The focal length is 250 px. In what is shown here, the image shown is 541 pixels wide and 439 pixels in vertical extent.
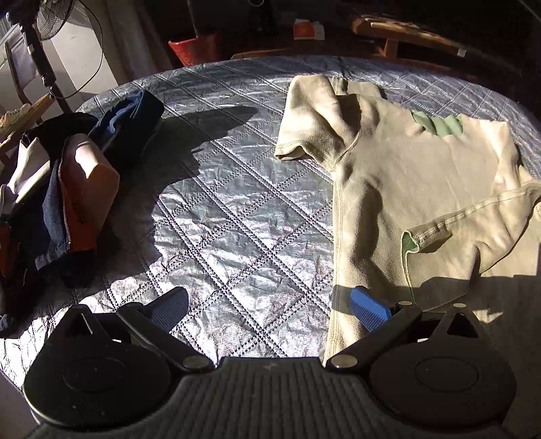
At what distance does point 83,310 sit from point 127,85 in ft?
2.004

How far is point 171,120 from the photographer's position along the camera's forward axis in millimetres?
352

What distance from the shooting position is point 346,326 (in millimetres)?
174

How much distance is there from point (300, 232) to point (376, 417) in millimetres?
196

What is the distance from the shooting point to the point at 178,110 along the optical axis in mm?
366

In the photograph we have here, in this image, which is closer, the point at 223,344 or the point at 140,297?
the point at 223,344

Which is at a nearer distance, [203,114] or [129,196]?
[129,196]

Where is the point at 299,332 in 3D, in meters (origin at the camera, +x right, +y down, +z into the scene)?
(0.024, 0.080, 0.185)

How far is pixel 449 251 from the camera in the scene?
19.4cm

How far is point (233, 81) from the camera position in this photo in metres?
0.384

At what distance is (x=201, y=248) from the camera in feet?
0.765

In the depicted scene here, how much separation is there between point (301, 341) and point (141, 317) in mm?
134

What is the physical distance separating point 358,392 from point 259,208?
0.212m

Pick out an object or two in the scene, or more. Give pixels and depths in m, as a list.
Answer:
- quilted bed [236, 209]: 0.250 m
- shirt [415, 189]: 0.238 m

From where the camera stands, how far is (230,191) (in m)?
0.261

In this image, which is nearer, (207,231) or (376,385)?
(376,385)

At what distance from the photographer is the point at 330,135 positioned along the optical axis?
0.258 meters

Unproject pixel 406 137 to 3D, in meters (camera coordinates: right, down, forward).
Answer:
(0.178, -0.119, 0.274)
